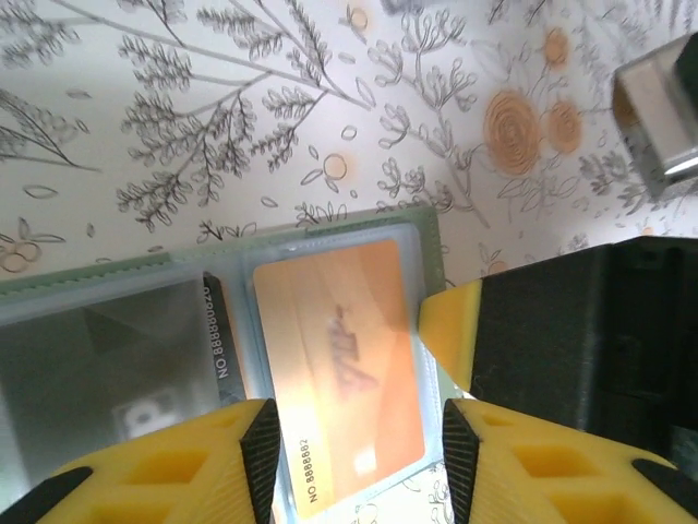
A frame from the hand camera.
Is the card holder seen at [360, 234] farther from the camera than the dark grey card seen at [104, 377]? -> yes
Distance of the orange credit card seen at [339, 366] from the lens? -> 15.1 centimetres
Is the point at [359, 328] at a shallower depth than the point at [543, 302]? -> no
depth from camera for the point at [457, 210] -> 18.1 centimetres
Tell which is farther away: the point at [536, 164] or the point at [143, 343]. -> the point at [536, 164]
Where along the depth axis is the point at [555, 46], counting from the camera? -> 21.1 centimetres
Give the depth of the point at [19, 307] relative to the camera. -> 10.6 centimetres
Roughly how far is the dark grey card seen at [104, 377] from the card holder seen at [360, 234] in the actual scene? -> 9.1 centimetres
